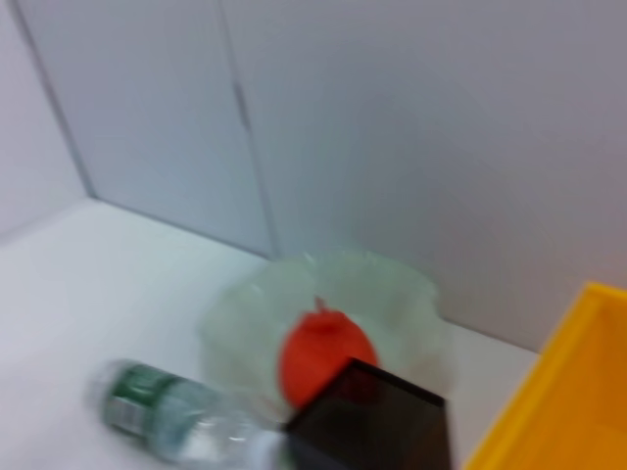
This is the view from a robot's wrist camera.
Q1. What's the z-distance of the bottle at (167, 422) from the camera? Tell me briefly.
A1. Approximately 45.8 cm.

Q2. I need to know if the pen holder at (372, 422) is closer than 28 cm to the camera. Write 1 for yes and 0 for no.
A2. 0

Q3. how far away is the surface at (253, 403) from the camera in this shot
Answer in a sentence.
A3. The depth is 52.1 cm.

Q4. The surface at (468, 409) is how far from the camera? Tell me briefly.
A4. About 48.2 cm.

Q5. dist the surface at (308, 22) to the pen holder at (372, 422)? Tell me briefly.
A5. approx 33.3 cm

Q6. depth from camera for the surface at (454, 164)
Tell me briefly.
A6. Estimated at 48.4 cm.

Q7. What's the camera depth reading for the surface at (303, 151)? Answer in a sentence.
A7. The camera is 59.4 cm from the surface at (303, 151).

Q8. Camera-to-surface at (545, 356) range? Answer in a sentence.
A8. It's roughly 36.0 cm from the lens.

